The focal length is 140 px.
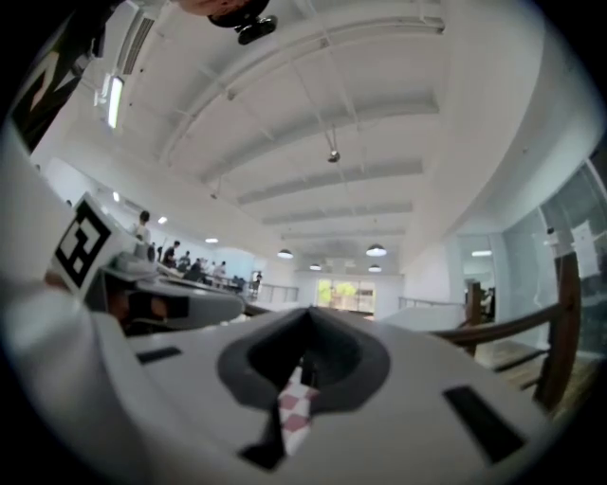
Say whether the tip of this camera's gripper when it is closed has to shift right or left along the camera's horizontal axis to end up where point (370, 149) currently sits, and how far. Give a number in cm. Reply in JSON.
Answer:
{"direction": "right", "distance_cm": 138.6}

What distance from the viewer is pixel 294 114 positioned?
208.6cm

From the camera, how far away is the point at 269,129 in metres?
2.406

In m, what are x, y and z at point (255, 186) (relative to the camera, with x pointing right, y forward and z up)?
(-1.672, 4.423, 1.790)

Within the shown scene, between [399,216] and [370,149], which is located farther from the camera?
[399,216]

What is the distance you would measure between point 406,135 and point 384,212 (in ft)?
8.595

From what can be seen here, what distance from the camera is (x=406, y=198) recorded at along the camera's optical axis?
3.745m

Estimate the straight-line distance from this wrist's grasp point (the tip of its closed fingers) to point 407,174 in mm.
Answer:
3953

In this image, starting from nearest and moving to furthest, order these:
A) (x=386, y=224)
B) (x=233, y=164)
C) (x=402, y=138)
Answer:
(x=402, y=138)
(x=233, y=164)
(x=386, y=224)

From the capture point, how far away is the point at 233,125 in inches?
89.76

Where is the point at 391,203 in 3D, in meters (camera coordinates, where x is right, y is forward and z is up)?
(2.742, 4.130, 1.188)

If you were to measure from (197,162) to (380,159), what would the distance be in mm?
4874

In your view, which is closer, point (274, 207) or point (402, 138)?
point (402, 138)

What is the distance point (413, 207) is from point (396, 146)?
238.6 centimetres

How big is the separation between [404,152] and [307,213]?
3.918 meters

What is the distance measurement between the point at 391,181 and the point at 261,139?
3.333 meters

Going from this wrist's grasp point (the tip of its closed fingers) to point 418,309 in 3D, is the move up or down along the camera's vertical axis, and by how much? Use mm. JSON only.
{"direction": "down", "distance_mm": 923}

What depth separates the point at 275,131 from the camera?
2455 millimetres

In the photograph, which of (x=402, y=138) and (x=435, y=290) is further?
(x=435, y=290)

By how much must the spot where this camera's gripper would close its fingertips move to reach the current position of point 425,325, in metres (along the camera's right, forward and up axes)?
(1.662, 1.352, -1.135)

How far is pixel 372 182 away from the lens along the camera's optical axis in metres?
3.472

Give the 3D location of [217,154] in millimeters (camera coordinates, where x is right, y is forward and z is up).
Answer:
(-2289, 3030, 2210)

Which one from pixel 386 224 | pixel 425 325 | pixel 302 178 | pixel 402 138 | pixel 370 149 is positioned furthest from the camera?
pixel 386 224

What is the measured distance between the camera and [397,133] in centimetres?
207.7

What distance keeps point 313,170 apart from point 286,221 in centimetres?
283.9

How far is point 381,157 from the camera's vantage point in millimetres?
2751

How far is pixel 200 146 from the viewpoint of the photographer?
2.703 meters
